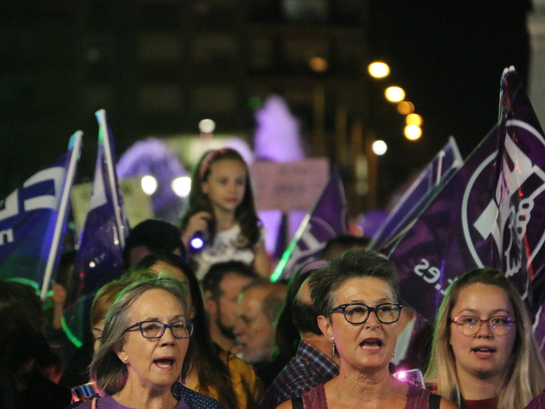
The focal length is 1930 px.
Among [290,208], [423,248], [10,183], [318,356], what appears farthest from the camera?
[10,183]

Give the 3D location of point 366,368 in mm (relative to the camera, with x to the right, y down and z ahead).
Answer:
(356, 624, 7347)

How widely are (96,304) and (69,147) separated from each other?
522 centimetres

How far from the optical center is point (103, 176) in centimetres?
1319

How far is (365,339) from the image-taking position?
24.1 feet

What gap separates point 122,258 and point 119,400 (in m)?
5.21

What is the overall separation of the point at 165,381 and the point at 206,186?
769 centimetres

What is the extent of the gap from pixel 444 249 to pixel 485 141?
749 millimetres

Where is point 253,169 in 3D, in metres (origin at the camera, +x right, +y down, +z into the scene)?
(-0.22, -0.41, 22.27)

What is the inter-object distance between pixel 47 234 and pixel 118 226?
1.68 ft

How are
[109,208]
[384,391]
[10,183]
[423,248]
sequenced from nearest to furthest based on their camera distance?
[384,391], [423,248], [109,208], [10,183]

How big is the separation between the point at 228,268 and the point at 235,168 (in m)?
1.66

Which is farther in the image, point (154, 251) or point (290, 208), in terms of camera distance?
point (290, 208)

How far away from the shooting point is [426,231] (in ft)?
36.1

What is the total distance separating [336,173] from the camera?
1815cm

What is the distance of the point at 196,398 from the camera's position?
25.0 feet

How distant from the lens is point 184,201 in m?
23.4

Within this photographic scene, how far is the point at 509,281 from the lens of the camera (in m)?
8.64

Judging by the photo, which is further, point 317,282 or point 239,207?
point 239,207

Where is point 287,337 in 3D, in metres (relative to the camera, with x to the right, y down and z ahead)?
(0.08, 0.71, 10.25)

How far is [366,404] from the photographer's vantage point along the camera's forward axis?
24.2ft

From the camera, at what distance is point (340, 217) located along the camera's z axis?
17.6 meters

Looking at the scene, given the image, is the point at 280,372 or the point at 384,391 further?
the point at 280,372
